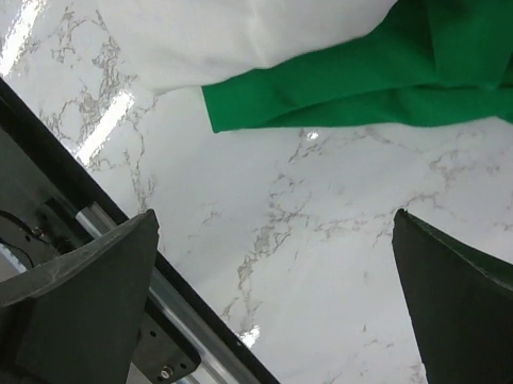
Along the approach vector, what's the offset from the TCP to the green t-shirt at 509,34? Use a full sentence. The approach-axis offset between the TCP and the green t-shirt at 509,34 is 76 millimeters.
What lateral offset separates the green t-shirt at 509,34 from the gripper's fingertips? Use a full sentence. The sideways correction needed to align the end effector with the green t-shirt at 509,34 is 101 millimeters right.
